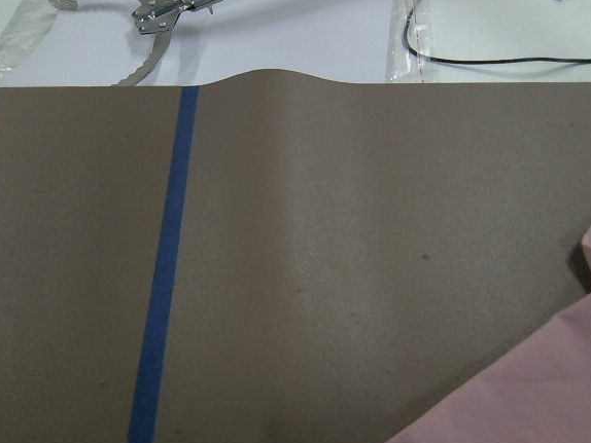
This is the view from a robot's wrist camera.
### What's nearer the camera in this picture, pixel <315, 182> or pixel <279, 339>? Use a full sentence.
Between pixel <315, 182> and pixel <279, 339>, the lens is nearest to pixel <279, 339>.

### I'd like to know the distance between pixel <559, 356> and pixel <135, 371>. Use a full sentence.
The 3D distance between pixel <559, 356> and pixel <135, 371> comes to 17.6 centimeters.

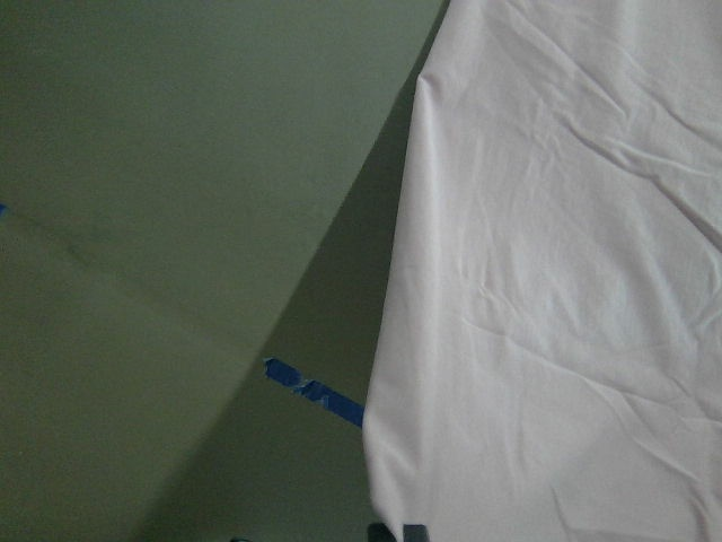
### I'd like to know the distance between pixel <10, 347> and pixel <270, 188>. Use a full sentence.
The 3D distance between pixel <10, 347> and pixel <270, 188> comes to 14.9 centimeters.

